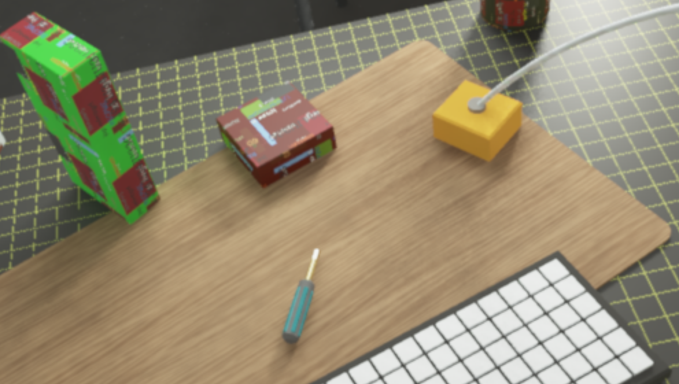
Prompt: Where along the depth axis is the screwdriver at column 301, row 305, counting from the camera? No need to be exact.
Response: 735 mm.

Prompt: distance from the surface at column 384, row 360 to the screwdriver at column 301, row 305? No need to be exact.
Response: 86 mm.

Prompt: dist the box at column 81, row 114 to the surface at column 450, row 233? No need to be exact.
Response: 318 mm.

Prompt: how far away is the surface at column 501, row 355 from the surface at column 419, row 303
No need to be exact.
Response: 87 mm.

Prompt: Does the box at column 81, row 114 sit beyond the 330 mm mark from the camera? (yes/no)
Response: Yes.

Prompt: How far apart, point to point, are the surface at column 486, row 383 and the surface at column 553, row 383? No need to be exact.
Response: 47 mm.

